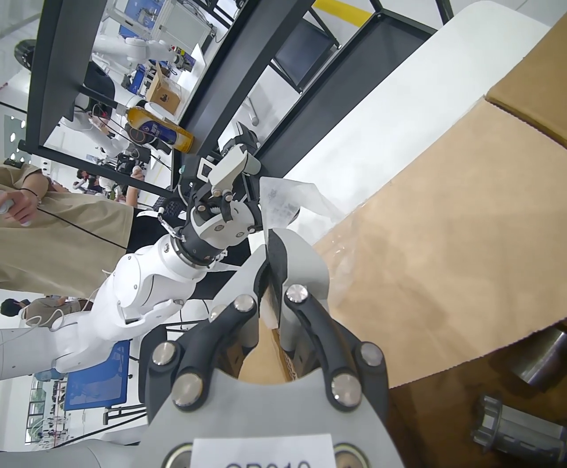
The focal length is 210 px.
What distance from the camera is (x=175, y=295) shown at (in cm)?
31.0

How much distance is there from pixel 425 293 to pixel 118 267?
14.09 inches

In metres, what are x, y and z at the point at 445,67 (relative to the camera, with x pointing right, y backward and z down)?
(0.244, -0.291, -0.247)

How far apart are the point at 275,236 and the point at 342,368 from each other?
2.65 inches

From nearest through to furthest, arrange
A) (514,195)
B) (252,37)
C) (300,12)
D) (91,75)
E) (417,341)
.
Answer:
(514,195), (417,341), (300,12), (252,37), (91,75)

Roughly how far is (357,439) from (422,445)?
257mm

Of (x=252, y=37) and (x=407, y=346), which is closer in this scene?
(x=407, y=346)

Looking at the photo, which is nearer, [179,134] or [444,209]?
[444,209]

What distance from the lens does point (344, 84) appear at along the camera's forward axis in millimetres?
703

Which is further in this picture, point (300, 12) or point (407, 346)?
point (300, 12)

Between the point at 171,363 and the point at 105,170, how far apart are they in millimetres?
620

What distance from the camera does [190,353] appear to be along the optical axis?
0.219 feet

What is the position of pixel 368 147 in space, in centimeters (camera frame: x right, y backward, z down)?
(14.9, -35.7, -14.6)

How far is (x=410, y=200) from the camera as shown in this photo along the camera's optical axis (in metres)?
0.147

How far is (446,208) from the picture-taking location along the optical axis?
0.130 meters

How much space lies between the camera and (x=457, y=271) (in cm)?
12.2

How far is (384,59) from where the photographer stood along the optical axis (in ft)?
2.005

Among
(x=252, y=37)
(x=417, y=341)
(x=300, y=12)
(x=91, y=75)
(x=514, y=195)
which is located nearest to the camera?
(x=514, y=195)

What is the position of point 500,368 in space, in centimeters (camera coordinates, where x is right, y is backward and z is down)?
(20.4, -18.3, 12.3)

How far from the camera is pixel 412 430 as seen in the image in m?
0.214

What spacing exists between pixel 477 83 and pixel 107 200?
845 mm

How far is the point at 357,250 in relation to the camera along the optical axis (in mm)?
171

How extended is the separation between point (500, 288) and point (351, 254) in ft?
0.293
